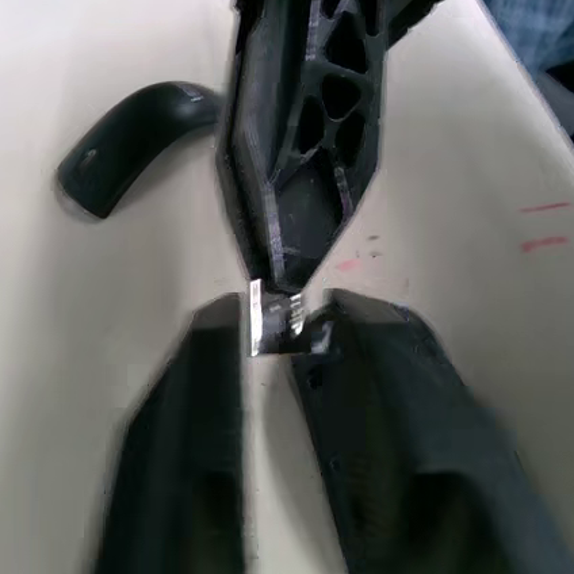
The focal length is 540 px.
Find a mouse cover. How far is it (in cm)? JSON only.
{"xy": [133, 146], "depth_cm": 28.8}
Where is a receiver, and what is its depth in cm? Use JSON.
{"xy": [274, 320], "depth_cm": 9.4}
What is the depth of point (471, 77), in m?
0.30
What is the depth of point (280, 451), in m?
0.20
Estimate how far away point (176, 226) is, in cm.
27.9
